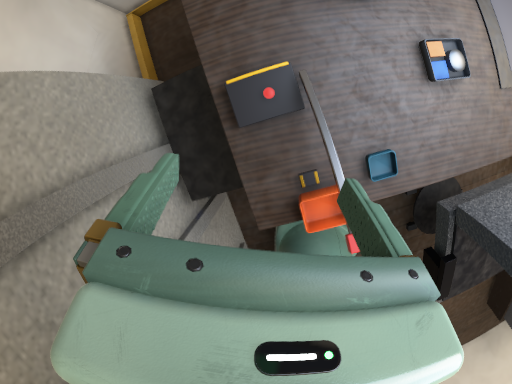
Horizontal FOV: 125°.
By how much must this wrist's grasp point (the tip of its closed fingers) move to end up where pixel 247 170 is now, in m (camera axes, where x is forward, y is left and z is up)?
(0.372, 0.024, 0.039)

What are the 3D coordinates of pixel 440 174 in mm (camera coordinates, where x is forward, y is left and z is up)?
(465, -469, 45)

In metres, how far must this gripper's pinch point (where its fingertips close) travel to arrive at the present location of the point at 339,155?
0.387

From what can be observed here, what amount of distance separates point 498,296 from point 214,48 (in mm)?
2959

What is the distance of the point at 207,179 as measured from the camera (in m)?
0.803

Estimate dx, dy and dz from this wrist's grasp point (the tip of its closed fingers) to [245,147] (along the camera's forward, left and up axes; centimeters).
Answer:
(35.5, 2.8, 8.9)

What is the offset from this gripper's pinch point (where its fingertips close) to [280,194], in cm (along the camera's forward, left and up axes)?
(38.3, -5.2, -1.5)

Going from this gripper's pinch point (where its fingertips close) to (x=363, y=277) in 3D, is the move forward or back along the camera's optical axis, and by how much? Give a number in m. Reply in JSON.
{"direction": "back", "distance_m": 0.091}

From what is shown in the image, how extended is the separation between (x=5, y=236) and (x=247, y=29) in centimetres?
58.3

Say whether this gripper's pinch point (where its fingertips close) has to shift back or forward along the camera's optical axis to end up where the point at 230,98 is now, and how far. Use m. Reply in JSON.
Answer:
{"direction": "forward", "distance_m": 0.292}

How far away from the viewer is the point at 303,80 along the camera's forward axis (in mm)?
394

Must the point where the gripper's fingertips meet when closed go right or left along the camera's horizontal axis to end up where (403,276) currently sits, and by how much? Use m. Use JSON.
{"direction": "right", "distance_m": 0.044}

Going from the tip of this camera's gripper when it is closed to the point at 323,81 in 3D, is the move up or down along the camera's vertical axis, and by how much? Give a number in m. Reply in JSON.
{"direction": "up", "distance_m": 0.222}

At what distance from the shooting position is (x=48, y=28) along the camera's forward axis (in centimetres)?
47.3

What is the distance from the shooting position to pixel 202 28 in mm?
421

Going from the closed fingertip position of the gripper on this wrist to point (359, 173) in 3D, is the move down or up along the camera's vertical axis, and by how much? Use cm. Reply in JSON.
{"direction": "up", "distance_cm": 3.3}

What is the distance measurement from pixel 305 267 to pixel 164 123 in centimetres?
80.6

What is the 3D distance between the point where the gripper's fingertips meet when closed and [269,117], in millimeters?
329

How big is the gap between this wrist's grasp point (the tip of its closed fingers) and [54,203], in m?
0.395

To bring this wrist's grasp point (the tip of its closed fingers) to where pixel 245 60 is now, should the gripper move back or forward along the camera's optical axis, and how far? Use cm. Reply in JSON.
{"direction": "forward", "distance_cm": 28.8}
